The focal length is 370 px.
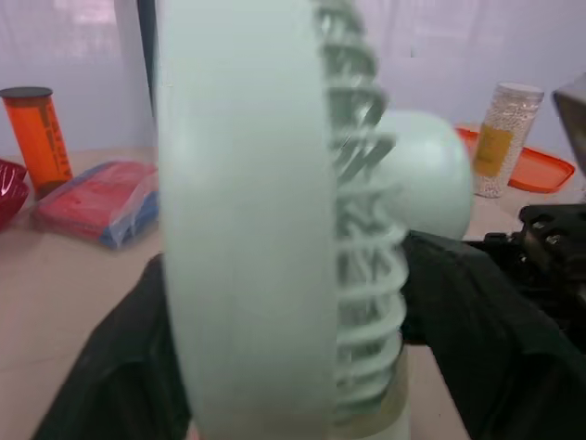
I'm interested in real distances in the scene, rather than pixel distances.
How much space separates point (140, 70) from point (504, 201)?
0.621m

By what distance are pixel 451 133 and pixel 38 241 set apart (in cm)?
38.6

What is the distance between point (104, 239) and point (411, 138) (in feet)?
1.052

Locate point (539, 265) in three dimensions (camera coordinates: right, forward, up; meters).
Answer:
(0.090, 0.131, -0.017)

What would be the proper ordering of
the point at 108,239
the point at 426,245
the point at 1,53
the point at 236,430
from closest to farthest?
1. the point at 236,430
2. the point at 426,245
3. the point at 108,239
4. the point at 1,53

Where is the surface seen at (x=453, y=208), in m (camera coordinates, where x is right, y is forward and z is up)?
(0.045, 0.101, 0.003)

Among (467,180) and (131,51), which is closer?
(467,180)

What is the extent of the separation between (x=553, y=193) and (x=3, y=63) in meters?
0.860

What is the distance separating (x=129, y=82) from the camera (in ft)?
2.079

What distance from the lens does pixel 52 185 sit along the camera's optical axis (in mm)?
412

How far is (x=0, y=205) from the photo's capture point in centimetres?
33.7

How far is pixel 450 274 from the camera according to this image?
0.240 feet

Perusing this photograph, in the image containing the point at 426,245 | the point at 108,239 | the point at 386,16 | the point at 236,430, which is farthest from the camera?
the point at 386,16

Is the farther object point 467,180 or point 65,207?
point 65,207

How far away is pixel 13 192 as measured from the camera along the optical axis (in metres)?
0.356

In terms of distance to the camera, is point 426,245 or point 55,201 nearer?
point 426,245

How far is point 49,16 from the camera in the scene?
551 millimetres

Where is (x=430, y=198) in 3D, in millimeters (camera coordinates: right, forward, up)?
(38, 100, 6)

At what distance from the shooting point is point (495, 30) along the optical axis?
2.668 ft

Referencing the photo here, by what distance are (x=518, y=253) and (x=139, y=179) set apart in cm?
37.5

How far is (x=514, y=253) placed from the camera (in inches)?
5.73

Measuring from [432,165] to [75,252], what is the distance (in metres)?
0.348

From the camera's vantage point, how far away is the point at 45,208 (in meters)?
0.360
